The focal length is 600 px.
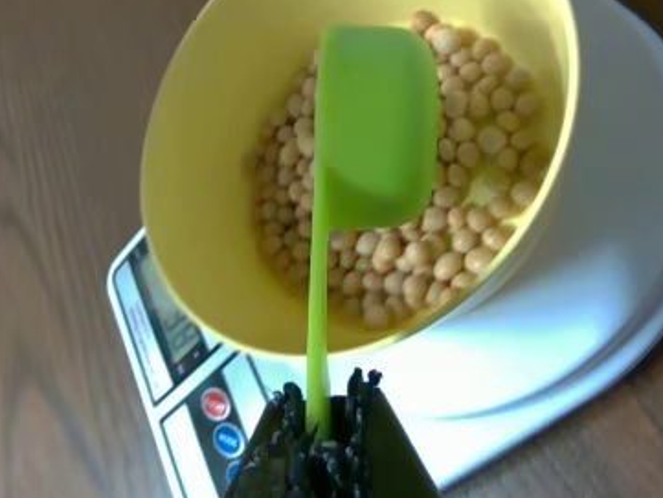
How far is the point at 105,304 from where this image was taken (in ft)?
0.952

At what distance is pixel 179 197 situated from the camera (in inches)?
6.86

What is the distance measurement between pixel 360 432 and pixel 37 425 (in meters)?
0.276

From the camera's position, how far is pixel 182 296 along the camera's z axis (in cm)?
15.1

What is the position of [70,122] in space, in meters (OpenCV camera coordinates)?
(-0.153, -0.074, 0.341)

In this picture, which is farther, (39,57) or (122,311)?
(39,57)

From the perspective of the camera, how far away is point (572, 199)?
0.497 feet

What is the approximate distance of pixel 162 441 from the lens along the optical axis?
23.4 cm

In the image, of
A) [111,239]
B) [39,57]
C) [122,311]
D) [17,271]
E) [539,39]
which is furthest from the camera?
[39,57]

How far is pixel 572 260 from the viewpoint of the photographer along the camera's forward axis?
14.9 cm

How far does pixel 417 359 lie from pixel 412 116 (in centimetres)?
7.6

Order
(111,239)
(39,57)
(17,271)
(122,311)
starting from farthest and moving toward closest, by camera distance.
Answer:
1. (39,57)
2. (17,271)
3. (111,239)
4. (122,311)

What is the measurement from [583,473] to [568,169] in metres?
0.087

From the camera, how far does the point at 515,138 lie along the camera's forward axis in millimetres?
155

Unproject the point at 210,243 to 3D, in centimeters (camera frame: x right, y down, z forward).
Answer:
(-3.6, -0.2, 17.5)

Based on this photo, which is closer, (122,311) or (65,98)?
(122,311)

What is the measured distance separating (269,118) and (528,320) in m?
0.102

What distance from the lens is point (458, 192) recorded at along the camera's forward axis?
0.159m

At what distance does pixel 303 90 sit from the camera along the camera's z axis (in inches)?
7.53

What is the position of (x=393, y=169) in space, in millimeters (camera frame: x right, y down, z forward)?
(12, -15, 115)

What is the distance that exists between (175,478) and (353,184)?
16.2 cm

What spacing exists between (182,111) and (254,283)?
0.057 m

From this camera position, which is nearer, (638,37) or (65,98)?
(638,37)
